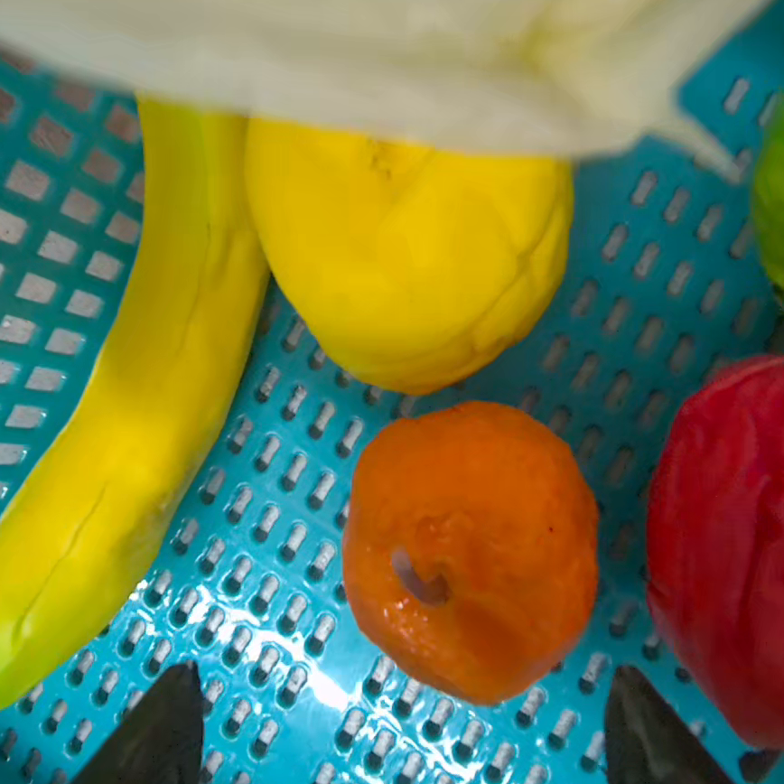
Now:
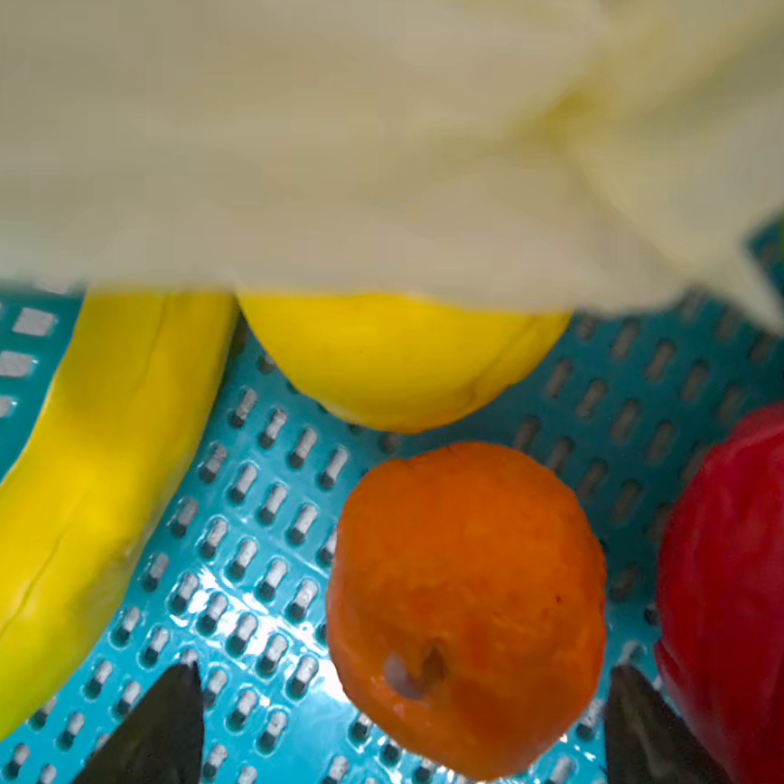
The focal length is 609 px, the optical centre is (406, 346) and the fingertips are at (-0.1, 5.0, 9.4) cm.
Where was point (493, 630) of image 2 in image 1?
[491, 554]
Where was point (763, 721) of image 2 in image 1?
[732, 622]
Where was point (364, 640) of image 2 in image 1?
[376, 571]
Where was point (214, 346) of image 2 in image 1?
[243, 325]
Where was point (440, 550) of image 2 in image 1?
[443, 485]
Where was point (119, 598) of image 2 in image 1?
[155, 552]
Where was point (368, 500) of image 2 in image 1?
[379, 450]
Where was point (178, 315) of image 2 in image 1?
[212, 291]
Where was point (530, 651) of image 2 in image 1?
[526, 574]
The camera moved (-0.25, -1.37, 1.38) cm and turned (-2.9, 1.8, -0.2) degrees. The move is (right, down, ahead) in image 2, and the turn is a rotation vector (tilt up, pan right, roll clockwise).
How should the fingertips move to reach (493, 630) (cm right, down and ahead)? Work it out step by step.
In image 1: (491, 554)
Lens distortion: small
Corrected for the turn = (491, 554) rotated by (2.9, -1.8, 0.2) degrees = (470, 520)
Disparity in y = 520 − 630 = -110 px
Pixels from centre = 520 − 346 = 174 px
Depth = (focal length × move down − pixels from centre × move ahead) / disparity = (609 × (-1.37) − 174 × 1.38) / (-110) = (-834.33 − 240.12) / (-110) = -1074.45 / (-110) = 9.8 cm
Right of the camera ≈ 1.4 cm
Down from the camera ≈ 4.2 cm
Offset = (right, down, depth) − fingertips = (1.4, 4.2, 9.8) − (-0.1, 5.0, 9.4) = (1.5, -0.8, 0.4) cm
Between the fingers? maybe
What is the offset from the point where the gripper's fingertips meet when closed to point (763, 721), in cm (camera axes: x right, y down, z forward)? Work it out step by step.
In image 1: (732, 622)
Lens distortion: small
Corrected for the turn = (732, 622) rotated by (2.9, -1.8, 0.2) degrees = (700, 583)
Disparity in y = 583 − 721 = -138 px
Pixels from centre = 583 − 346 = 237 px
Depth = (focal length × move down − pixels from centre × move ahead) / disparity = (609 × (-1.37) − 237 × 1.38) / (-138) = (-834.33 − 327.06) / (-138) = -1161.39 / (-138) = 8.4 cm
Right of the camera ≈ 5.0 cm
Down from the camera ≈ 4.8 cm
Offset = (right, down, depth) − fingertips = (5.0, 4.8, 8.4) − (-0.1, 5.0, 9.4) = (5.1, -0.2, -1.0) cm
Between the fingers? no
